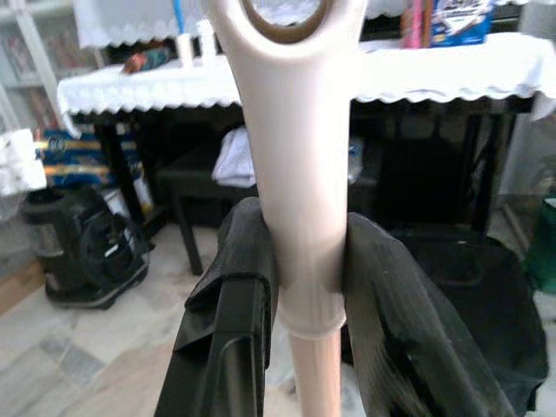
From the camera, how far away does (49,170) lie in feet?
3.886

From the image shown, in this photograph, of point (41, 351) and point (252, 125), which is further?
point (41, 351)

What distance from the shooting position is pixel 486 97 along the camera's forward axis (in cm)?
83.5

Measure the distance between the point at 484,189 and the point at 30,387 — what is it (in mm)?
1422

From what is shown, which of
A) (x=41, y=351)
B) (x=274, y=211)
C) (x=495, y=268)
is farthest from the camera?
(x=41, y=351)

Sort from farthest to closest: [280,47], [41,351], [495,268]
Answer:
[41,351] → [495,268] → [280,47]

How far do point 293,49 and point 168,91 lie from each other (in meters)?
1.102

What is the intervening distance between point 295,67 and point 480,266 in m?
1.013

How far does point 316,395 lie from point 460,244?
1.004m

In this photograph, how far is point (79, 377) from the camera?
1.013 metres

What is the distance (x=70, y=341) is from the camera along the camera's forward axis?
3.702 feet

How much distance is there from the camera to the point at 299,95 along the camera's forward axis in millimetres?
65

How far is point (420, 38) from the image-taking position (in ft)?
2.923

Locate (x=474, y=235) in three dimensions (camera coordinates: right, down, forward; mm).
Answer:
(562, 85, 1033)

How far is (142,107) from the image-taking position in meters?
1.103

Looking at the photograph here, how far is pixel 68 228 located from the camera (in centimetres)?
112.0

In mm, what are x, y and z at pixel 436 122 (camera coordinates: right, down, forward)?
(461, -252, 1056)

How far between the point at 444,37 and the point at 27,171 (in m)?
1.278

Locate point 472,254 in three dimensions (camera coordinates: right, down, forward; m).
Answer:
(0.516, 0.131, 0.961)

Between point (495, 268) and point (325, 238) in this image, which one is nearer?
point (325, 238)

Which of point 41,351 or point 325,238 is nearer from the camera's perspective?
point 325,238

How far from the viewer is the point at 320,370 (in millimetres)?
123

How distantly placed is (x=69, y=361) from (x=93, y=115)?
2.562 ft
